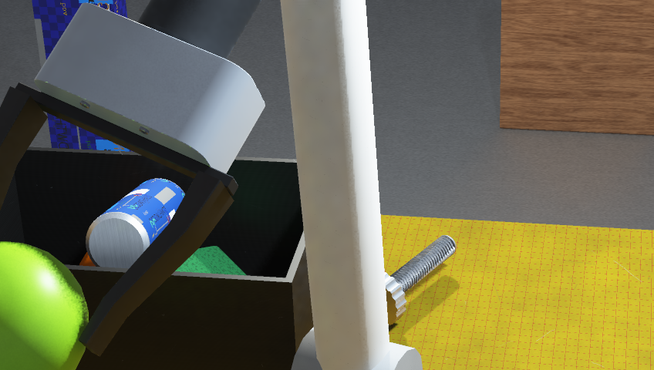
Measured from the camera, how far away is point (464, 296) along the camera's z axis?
1410 millimetres

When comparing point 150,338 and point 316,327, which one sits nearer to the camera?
point 316,327

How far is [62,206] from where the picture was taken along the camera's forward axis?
1.451 metres

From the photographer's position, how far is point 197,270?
1348mm

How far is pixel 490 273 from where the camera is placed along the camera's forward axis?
1.442 metres

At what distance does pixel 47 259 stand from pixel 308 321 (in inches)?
22.74

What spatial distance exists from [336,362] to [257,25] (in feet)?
10.652

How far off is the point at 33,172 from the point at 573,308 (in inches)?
19.42

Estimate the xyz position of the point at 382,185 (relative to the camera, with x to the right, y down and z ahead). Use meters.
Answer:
(0.121, 0.001, 3.466)

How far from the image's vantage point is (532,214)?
10.916 ft

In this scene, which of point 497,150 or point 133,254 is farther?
point 497,150

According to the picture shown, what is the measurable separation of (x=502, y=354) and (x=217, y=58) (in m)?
0.643

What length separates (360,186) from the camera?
1022 mm

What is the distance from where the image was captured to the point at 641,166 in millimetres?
3494

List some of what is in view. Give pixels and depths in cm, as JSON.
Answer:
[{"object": "can", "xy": [133, 223], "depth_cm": 126.9}]

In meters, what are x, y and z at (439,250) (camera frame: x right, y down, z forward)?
(0.099, 0.058, 1.423)

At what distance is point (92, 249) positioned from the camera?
127.9 centimetres

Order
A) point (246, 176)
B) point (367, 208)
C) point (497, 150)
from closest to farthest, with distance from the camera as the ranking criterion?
point (367, 208) → point (246, 176) → point (497, 150)
